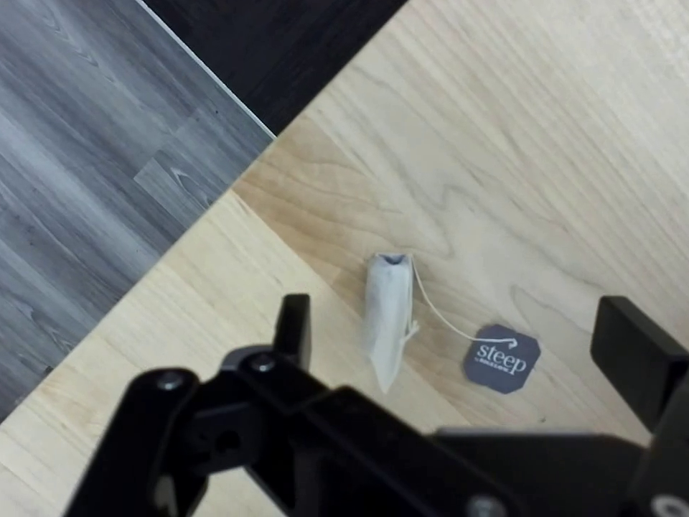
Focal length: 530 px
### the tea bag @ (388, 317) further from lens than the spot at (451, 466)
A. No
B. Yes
B

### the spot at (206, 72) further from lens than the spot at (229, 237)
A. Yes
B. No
A

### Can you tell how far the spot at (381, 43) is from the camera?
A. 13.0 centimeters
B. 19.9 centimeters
B

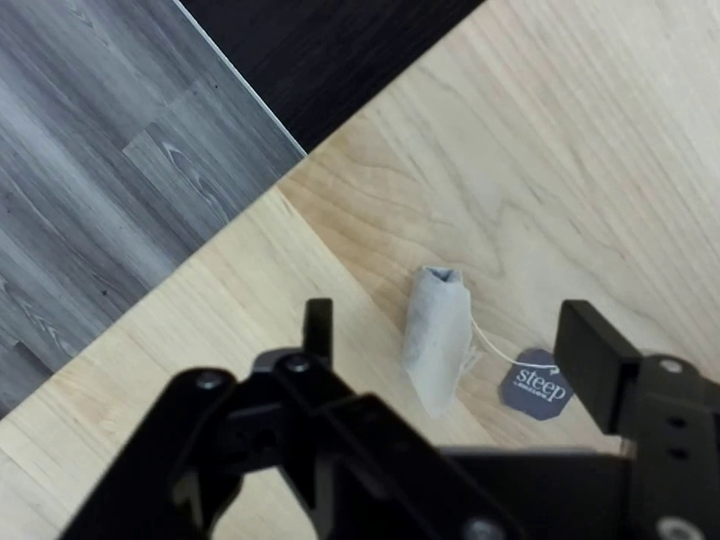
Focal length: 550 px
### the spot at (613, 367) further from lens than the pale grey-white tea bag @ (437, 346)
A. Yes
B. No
B

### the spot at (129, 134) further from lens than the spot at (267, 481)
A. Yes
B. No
A

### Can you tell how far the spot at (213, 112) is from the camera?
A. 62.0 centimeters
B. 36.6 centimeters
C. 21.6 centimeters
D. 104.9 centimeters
D

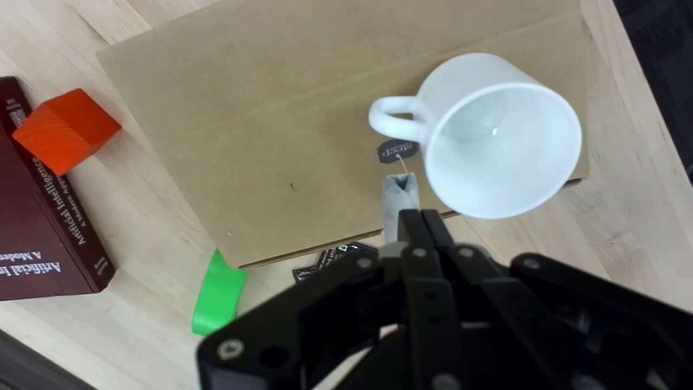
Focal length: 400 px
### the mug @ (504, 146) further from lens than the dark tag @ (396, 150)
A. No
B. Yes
A

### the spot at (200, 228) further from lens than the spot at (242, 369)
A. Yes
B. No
A

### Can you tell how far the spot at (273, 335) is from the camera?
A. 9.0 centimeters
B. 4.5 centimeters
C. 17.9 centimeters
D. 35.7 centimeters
A

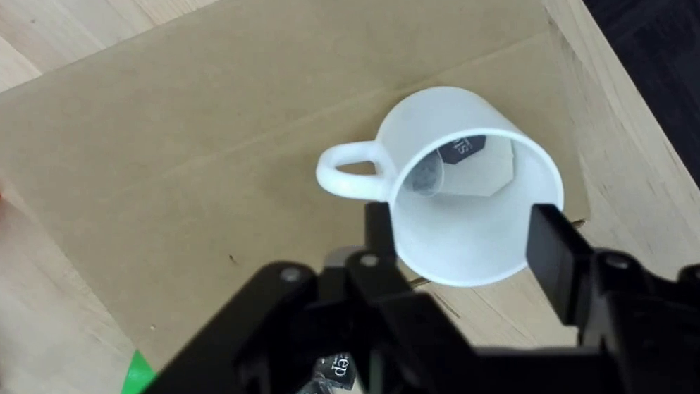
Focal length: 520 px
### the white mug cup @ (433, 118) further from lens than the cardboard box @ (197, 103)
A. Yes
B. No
B

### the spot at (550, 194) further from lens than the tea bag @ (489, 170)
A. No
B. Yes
A

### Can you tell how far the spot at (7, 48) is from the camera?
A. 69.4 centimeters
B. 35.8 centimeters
B

